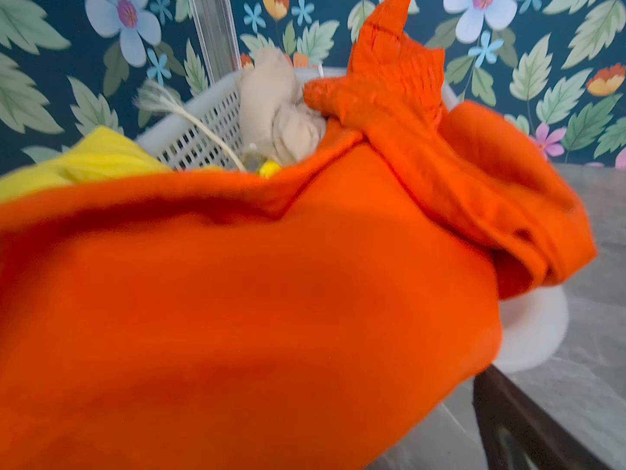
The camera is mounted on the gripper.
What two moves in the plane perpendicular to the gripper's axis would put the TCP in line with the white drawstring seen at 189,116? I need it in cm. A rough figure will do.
It's 13 cm to the left and 4 cm up.

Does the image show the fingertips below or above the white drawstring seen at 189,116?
The fingertips appear below the white drawstring seen at 189,116 in the image.

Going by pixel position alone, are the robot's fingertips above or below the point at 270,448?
The robot's fingertips appear above the point at 270,448 in the photo.

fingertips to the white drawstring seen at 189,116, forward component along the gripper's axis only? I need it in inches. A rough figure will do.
8 in or so.

